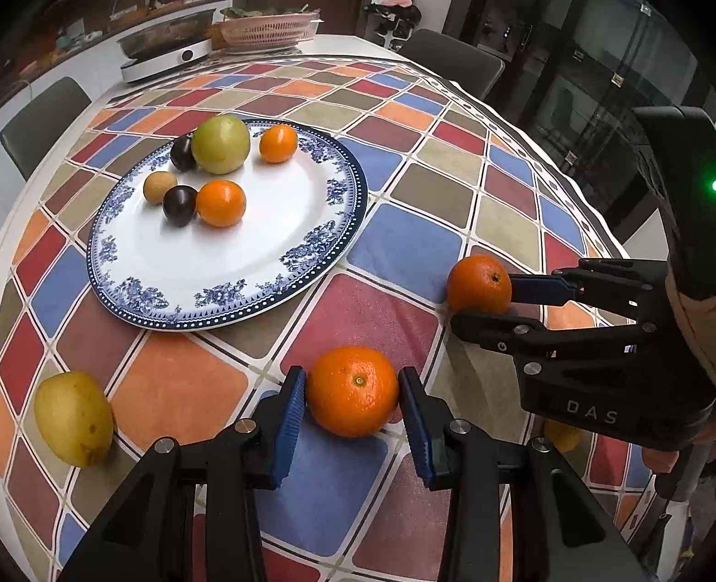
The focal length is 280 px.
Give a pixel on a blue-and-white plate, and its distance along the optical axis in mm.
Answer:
(273, 247), 162 mm

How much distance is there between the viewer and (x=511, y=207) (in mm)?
240

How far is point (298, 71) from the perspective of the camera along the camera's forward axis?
0.374 meters

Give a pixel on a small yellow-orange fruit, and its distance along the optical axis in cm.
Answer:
(560, 435), 11.4 cm

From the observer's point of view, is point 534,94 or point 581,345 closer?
point 581,345

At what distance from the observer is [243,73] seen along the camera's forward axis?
35.6cm

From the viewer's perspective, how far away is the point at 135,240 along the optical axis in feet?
0.492

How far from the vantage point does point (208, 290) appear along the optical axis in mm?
136

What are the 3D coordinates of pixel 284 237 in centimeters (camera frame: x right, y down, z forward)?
(-4.5, -3.4, 16.9)

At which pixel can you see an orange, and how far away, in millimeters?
(352, 390), 100 millimeters

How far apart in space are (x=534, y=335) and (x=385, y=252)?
0.347 feet

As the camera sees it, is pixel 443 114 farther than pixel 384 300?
Yes

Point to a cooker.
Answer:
(165, 60)

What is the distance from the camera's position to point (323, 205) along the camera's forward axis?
181 mm

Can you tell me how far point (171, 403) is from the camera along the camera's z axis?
0.111 metres

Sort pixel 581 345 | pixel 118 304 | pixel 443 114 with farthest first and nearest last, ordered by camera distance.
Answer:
1. pixel 443 114
2. pixel 118 304
3. pixel 581 345

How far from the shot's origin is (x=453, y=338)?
15.4cm

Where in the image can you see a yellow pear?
(74, 417)

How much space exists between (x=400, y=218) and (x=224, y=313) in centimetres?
13.6

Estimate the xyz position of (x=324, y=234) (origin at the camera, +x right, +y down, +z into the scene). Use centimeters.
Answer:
(-2.0, -3.4, 16.4)

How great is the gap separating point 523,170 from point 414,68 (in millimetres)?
432

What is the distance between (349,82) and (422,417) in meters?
0.465
